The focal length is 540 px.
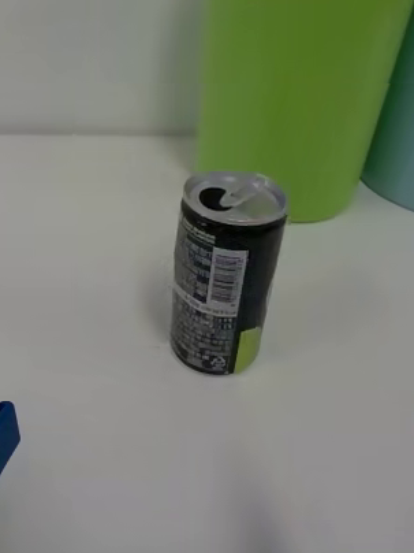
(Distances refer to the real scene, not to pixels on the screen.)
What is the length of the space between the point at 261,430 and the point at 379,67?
0.271 metres

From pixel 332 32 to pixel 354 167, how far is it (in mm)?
120

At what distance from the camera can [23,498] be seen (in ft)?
0.766

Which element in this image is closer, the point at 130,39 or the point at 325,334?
the point at 325,334

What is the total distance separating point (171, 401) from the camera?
0.931ft

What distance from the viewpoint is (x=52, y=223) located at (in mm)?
420

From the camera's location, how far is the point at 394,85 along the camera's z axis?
45.1 centimetres

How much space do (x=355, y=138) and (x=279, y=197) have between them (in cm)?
18.1

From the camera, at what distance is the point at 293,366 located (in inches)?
12.36

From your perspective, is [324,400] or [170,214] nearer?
[324,400]

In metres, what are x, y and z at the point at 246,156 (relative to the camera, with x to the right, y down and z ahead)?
(0.031, -0.094, 0.419)

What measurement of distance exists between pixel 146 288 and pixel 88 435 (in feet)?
0.408

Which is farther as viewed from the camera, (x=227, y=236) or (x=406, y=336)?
(x=406, y=336)

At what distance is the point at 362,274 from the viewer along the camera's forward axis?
0.401 m

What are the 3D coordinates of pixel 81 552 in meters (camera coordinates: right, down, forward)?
(-0.050, 0.110, 0.217)

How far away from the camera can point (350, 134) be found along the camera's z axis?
1.343 feet

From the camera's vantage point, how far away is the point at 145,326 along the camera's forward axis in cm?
33.3
